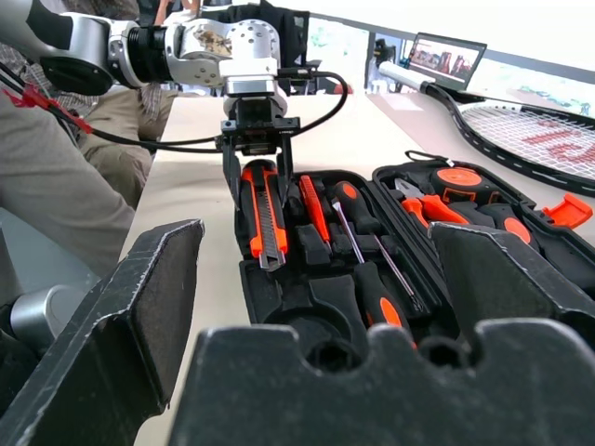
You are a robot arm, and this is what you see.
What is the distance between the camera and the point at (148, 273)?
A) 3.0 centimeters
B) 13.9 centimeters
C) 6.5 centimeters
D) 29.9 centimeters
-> C)
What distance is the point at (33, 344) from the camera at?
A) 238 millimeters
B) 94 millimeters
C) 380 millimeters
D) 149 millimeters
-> C)
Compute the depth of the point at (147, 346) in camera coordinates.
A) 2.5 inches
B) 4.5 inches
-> A)
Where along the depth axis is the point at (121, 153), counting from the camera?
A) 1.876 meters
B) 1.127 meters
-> B)
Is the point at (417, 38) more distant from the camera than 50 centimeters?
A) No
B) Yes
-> B)
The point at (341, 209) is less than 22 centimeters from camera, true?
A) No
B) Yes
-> A)
